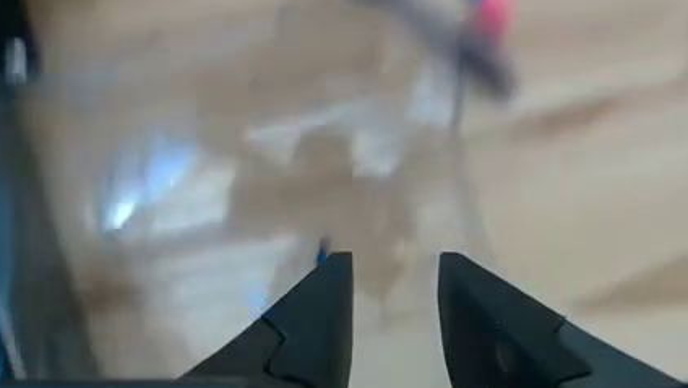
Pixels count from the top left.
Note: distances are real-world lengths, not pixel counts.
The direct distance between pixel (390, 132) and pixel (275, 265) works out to 9.1 cm.
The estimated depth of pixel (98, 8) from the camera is 26.3 cm.
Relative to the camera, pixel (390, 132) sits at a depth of 27.2 cm.
